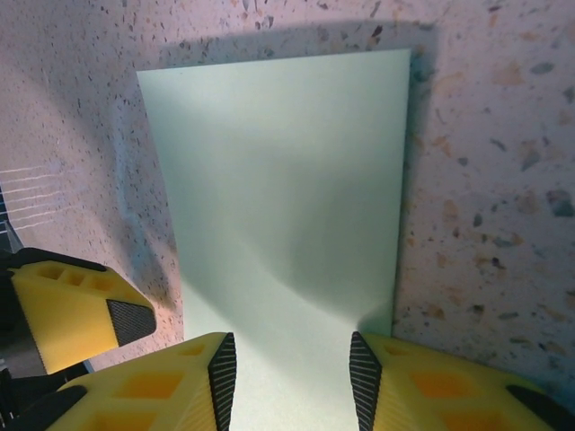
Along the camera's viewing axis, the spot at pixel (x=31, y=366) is 6.5in out.
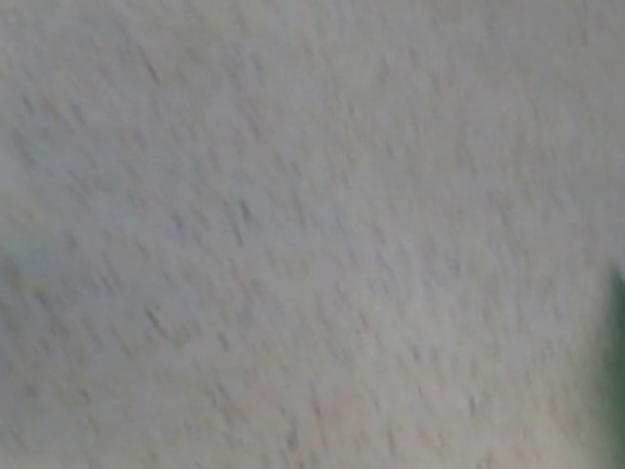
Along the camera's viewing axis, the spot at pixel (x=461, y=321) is 13.7in out.
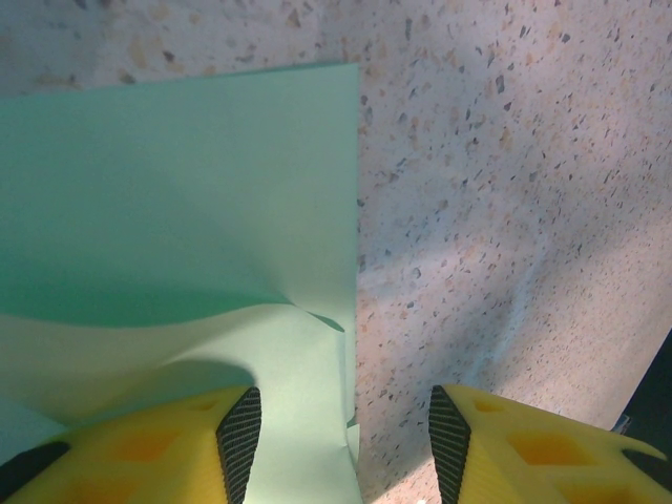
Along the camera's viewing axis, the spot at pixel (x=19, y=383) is 2.4in out.
